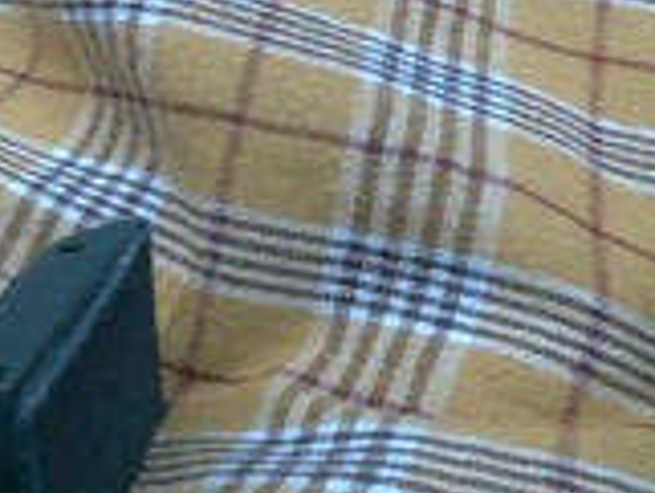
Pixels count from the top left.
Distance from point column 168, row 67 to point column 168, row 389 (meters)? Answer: It's about 0.04 m.
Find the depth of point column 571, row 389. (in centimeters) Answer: Looks like 10 cm.
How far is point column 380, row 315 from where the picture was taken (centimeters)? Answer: The depth is 10 cm.
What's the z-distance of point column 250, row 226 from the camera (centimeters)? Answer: 11 cm from the camera.
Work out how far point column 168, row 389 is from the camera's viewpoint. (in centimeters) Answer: That's 10 cm.
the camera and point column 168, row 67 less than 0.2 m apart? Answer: yes
